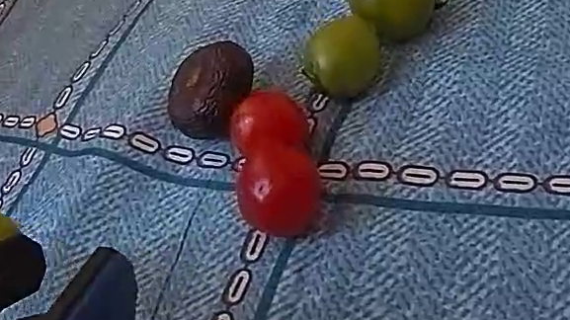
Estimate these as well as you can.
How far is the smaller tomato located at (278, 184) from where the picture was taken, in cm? 18.3
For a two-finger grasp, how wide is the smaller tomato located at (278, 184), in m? 0.026
